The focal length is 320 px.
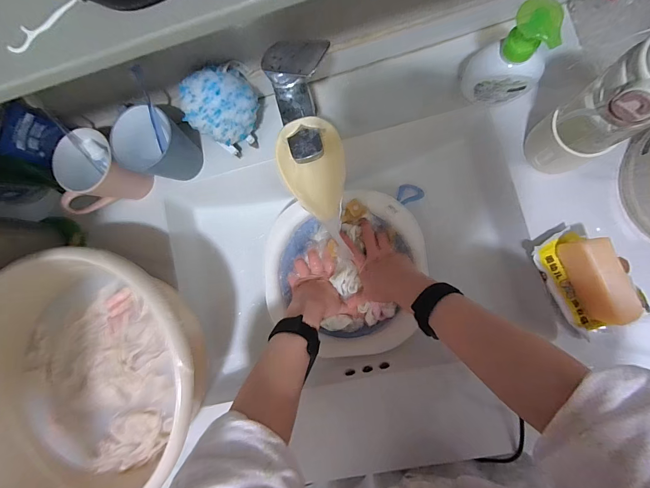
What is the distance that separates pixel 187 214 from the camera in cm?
57.7

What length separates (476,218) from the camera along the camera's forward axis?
55.0 centimetres

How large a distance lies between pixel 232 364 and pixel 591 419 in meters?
0.50

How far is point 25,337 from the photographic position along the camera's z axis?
48.8 centimetres

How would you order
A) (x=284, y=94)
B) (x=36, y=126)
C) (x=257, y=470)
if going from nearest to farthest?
(x=257, y=470) < (x=284, y=94) < (x=36, y=126)

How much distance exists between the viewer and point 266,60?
39.0 cm

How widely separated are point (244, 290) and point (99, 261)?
0.842 feet

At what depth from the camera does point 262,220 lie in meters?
0.62

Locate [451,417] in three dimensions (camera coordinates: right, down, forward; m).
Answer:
(0.177, 0.241, 0.452)

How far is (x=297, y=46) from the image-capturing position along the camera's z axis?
36.2 cm

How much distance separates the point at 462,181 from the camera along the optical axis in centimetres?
55.8

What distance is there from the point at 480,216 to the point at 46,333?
71.4cm

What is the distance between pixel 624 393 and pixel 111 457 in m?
0.60

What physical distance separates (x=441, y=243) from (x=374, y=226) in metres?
0.14

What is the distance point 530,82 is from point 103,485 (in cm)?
80.5

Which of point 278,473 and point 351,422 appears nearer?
point 278,473

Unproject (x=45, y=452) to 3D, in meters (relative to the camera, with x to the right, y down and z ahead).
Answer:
(-0.414, 0.309, 0.482)

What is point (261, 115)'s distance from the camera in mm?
528

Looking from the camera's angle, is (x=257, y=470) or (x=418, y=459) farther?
(x=418, y=459)

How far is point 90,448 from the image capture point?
47.7 centimetres

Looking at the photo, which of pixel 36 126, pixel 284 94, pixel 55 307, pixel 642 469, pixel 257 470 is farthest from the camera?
pixel 55 307

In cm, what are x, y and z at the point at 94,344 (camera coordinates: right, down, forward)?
(-34.1, 14.8, 48.0)

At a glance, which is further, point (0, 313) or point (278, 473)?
point (0, 313)
